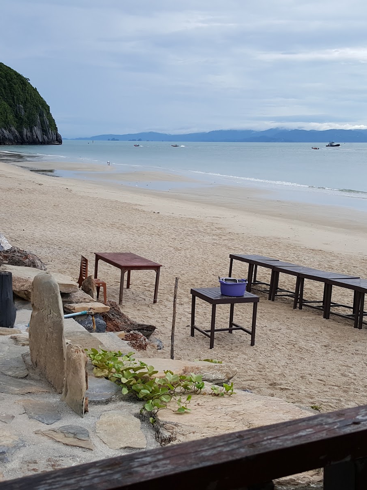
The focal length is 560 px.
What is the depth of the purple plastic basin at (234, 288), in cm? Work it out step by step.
Endpoints: (218, 280), (247, 282)
Physical span: about 35.9 cm
Span in pixels = sqrt((247 - 218)^2 + (282 - 280)^2) = 29 px
Distance = focal length * physical span / span in pixels = 560 * 35.9 / 29 = 693.2 cm
